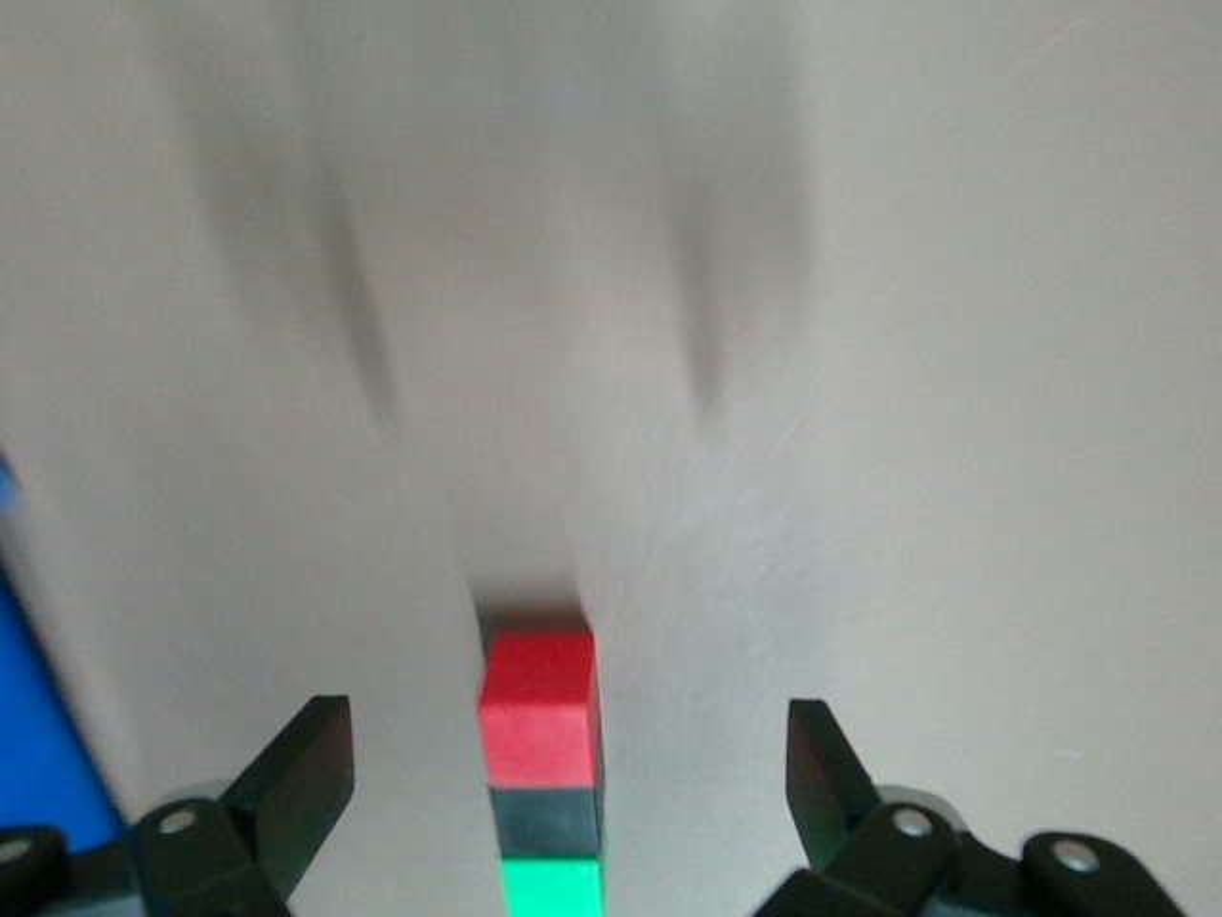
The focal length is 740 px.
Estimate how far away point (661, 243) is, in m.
0.203
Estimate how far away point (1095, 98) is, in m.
0.180
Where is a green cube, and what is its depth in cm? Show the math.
Position in the image: (541, 887)
Endpoints: (505, 887), (600, 887)
Span in pixels = 600 - 505 = 95 px
Actual span ~ 3.0 cm
Distance = focal length * actual span / span in pixels = 740 * 3.0 / 95 = 23.4 cm
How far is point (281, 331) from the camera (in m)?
0.218
